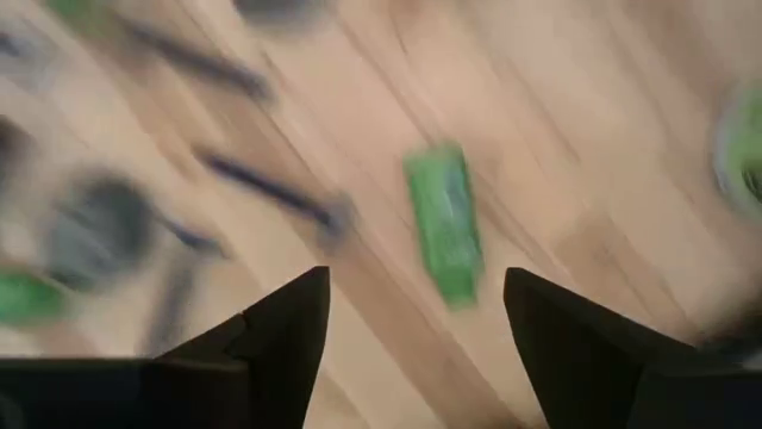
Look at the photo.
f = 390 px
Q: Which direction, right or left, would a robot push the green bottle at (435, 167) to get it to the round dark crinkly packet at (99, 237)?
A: left
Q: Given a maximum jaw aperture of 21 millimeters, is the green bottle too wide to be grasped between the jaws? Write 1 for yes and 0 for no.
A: 1
